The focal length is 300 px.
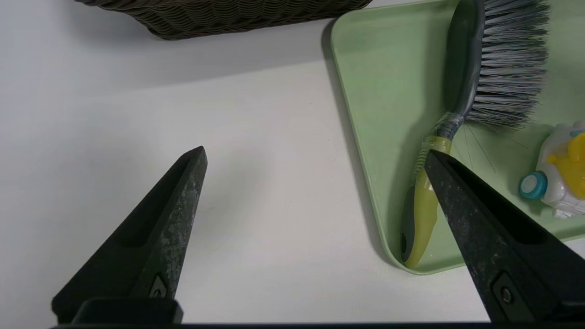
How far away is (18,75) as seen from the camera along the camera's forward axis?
0.29 m

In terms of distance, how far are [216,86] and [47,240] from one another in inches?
8.04

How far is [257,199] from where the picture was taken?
272 millimetres

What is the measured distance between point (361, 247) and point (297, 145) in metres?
0.11

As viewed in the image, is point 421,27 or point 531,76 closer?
point 531,76

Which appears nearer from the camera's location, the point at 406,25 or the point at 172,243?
the point at 172,243

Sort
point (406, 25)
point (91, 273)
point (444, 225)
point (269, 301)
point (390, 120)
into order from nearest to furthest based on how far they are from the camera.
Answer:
point (91, 273) → point (269, 301) → point (444, 225) → point (390, 120) → point (406, 25)

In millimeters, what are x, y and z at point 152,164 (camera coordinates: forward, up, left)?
(274, 2, 130)

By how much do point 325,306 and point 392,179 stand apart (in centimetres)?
13.1

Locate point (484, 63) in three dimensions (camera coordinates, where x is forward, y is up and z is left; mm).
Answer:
(266, 94, -176)

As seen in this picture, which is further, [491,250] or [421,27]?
[421,27]

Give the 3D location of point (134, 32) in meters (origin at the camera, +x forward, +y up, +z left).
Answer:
(0.303, 0.139, 0.163)

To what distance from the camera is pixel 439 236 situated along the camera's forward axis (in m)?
0.27

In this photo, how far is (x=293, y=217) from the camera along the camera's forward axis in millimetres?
270

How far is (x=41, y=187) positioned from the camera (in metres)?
0.26

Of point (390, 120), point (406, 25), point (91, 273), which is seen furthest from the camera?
point (406, 25)

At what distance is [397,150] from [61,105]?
32.8 cm

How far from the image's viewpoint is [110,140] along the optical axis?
277 mm

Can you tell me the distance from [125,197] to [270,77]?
179 mm

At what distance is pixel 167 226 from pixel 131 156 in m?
0.23

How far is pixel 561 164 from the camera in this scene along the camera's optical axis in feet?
0.84

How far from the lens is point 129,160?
0.27 metres

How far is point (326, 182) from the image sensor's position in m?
0.28
